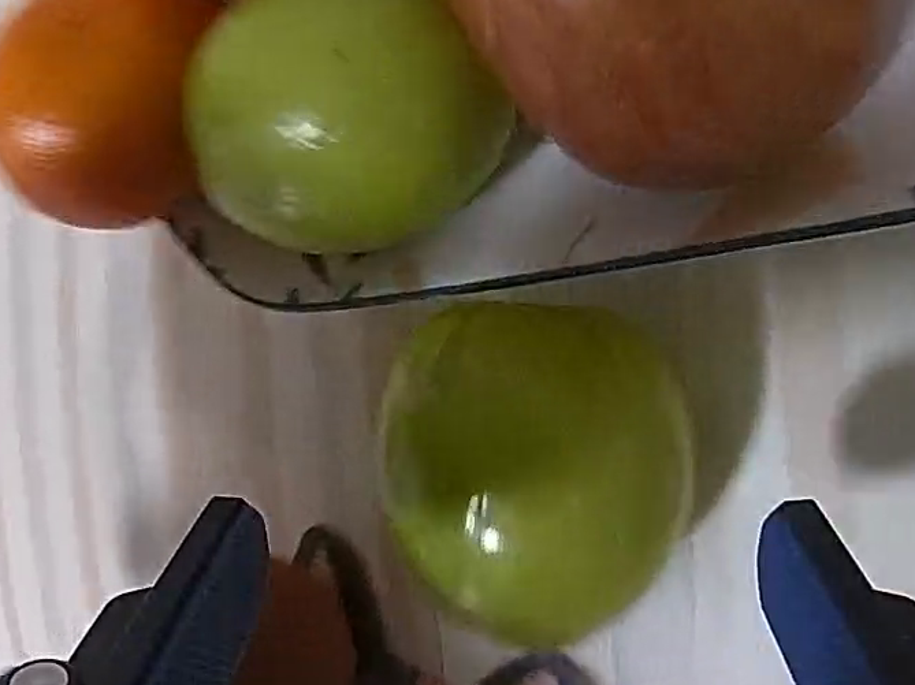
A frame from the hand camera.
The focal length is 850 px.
Which of the orange near (78,93) or the green apple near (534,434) could be slid right, as the camera sees it, without getting any closer to the other? the green apple
If the picture were reflected across its vertical centre line, is the green apple then to the left or right of the orange near (78,93)? left
